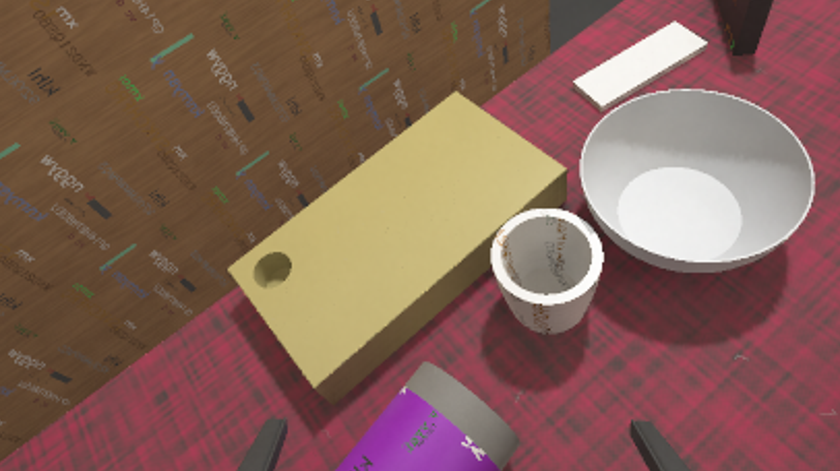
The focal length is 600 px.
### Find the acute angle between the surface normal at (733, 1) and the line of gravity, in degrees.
90°

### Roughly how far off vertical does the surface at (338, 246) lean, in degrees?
90°

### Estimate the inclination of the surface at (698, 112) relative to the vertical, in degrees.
18°

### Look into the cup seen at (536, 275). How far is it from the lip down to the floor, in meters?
0.047 meters

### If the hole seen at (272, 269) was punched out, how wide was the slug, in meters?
0.023 meters

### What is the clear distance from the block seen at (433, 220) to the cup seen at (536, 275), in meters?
0.011 meters

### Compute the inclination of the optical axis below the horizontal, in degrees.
58°

